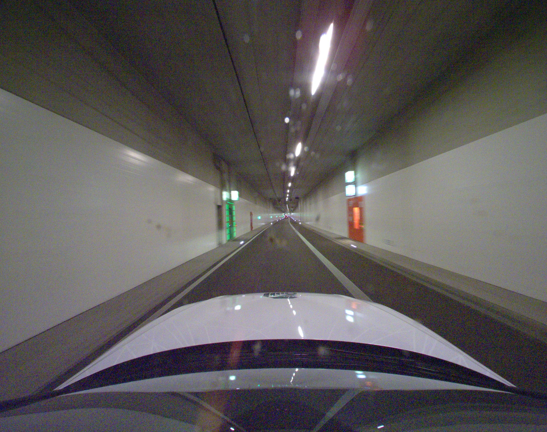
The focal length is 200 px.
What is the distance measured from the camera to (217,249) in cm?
967

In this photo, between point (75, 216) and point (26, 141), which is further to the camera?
point (75, 216)

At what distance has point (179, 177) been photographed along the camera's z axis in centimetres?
664

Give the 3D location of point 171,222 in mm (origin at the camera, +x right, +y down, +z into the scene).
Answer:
(-3109, 224, 6012)

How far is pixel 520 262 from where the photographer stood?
3.69 metres

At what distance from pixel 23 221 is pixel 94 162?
1425mm

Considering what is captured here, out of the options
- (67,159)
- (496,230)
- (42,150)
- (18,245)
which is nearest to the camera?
(18,245)

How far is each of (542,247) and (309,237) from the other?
11.3 meters

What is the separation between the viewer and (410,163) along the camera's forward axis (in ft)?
21.7

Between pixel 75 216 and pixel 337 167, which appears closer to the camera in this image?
pixel 75 216

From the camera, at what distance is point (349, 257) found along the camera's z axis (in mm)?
7381

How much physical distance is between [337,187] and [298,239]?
4.96 metres

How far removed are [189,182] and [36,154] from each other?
4.64 metres

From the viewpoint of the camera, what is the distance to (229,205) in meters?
12.9

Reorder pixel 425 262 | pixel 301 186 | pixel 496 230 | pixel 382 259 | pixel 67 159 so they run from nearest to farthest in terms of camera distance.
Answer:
pixel 67 159 < pixel 496 230 < pixel 425 262 < pixel 382 259 < pixel 301 186

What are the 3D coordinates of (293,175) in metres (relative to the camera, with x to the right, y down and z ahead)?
(1.36, -3.36, 17.67)

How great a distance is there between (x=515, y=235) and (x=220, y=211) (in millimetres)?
10874

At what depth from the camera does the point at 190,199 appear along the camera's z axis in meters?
7.37

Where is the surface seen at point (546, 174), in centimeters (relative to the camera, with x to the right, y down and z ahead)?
(432, -64, 329)

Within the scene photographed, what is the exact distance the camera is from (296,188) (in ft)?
85.3

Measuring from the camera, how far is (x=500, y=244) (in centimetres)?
402

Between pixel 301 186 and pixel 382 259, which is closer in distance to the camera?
pixel 382 259

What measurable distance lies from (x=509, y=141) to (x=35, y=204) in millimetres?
7648
